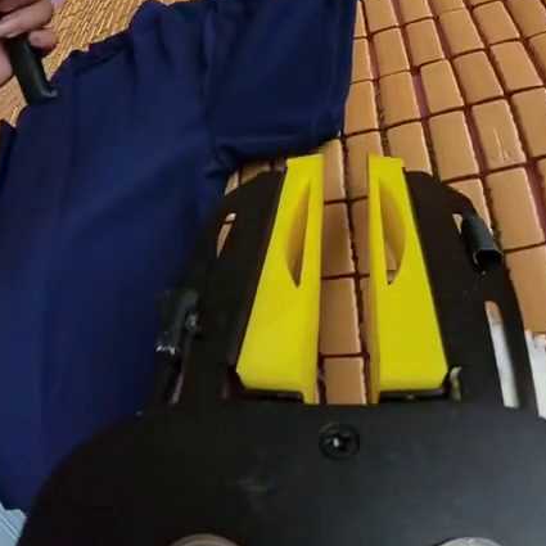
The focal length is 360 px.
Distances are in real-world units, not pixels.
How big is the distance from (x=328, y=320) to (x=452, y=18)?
0.179 meters

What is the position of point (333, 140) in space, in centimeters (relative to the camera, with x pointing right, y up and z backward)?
(3.1, 6.9, -17.8)

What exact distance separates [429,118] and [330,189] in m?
0.062

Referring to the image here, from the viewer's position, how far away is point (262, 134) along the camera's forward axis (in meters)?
0.193

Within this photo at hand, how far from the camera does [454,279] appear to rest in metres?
0.073

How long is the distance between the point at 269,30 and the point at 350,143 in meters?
0.106

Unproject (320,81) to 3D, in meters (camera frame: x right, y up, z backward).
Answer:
(0.025, 0.107, -0.183)

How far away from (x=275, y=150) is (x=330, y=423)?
0.533ft

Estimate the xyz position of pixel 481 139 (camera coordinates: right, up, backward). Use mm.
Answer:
(95, 57, -138)

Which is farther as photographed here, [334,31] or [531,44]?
[334,31]

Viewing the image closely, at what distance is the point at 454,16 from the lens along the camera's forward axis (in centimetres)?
14.9

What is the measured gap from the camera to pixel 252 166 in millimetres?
207

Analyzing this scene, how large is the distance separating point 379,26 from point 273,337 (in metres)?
0.199

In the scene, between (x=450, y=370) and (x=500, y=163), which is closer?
(x=450, y=370)

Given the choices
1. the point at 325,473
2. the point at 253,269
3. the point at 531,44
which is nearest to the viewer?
the point at 325,473

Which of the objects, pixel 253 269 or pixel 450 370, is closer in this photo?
pixel 450 370

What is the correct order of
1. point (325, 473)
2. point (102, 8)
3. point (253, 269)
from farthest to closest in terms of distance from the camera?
point (102, 8) > point (253, 269) > point (325, 473)

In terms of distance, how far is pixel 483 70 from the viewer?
0.139 meters

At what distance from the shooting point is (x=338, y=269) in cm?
16.9

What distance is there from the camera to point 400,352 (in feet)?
0.218

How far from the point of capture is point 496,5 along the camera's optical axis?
0.443ft

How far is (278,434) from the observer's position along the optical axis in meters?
0.056

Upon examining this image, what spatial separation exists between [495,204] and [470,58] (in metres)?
0.082
